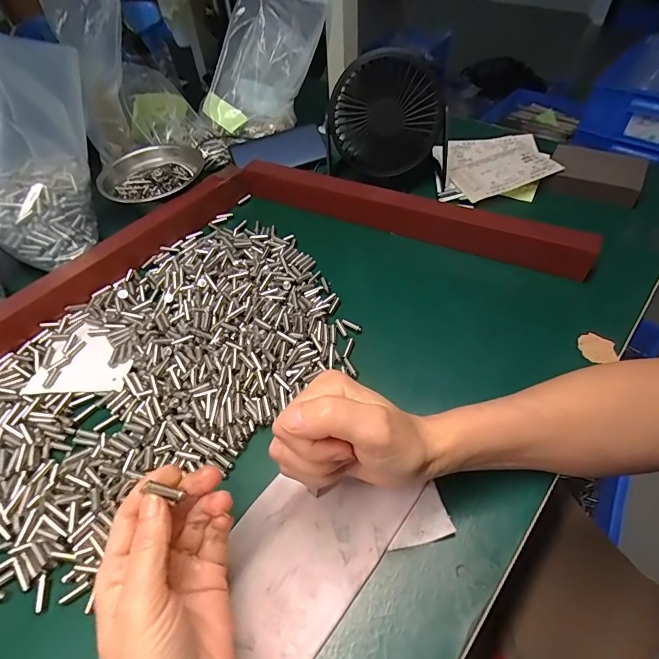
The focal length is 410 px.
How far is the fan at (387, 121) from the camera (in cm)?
47.9
